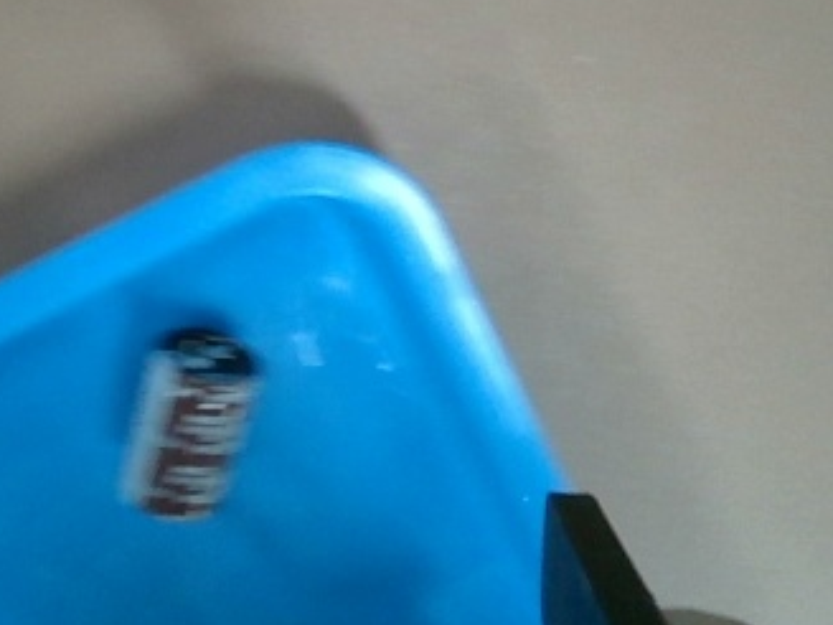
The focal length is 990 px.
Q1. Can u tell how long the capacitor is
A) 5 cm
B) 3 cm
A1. A

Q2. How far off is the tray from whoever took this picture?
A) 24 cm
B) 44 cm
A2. A

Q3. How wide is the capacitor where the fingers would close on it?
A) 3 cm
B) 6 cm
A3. A

